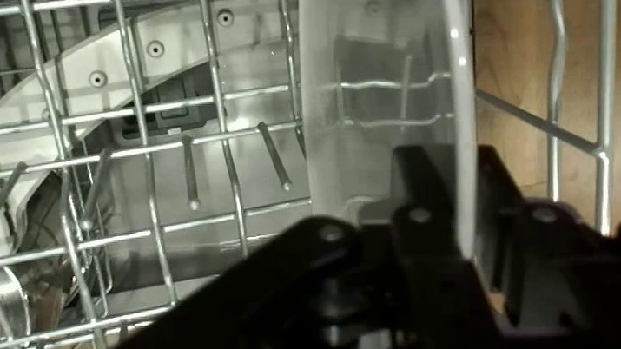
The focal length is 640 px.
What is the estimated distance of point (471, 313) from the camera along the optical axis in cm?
9.3

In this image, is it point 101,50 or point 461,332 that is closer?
point 461,332

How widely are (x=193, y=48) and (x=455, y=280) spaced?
0.277m

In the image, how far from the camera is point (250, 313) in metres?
0.100

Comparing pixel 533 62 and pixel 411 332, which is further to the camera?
pixel 533 62

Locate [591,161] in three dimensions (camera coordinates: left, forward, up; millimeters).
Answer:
(-471, 1053, 23)

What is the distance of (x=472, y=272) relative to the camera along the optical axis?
10.3 cm

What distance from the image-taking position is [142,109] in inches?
13.05

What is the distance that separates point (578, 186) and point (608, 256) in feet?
3.414

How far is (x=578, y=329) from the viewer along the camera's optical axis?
0.095m

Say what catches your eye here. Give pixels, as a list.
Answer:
- plate (374, 42)

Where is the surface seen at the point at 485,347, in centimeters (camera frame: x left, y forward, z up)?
(-2.3, 8.5, -2.3)

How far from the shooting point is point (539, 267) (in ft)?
0.372

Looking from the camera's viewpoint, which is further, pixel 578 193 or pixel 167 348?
pixel 578 193

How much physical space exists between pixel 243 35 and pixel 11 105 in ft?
0.420

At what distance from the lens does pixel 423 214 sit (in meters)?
0.129

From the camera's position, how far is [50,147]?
1.141 ft
